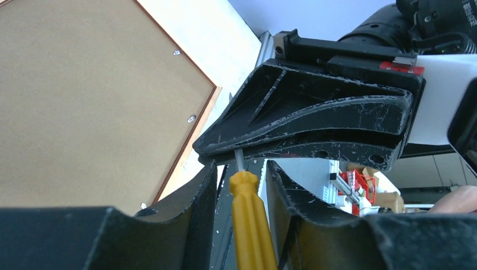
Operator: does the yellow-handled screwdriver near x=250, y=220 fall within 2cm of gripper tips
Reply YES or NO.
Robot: NO
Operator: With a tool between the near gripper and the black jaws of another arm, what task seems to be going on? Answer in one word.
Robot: Handover
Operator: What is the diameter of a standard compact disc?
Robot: A standard compact disc is 12 centimetres in diameter.
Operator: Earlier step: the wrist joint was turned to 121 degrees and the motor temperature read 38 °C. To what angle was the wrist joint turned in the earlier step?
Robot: 121 degrees
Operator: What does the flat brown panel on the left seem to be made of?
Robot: Wood or fibreboard
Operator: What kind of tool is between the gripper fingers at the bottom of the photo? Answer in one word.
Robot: Screwdriver
